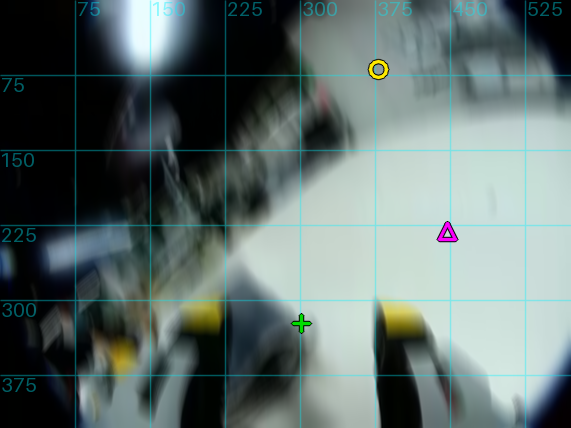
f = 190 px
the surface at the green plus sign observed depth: 0.20 m
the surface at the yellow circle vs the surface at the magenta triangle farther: the surface at the yellow circle
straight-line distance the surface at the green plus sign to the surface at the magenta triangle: 0.21 m
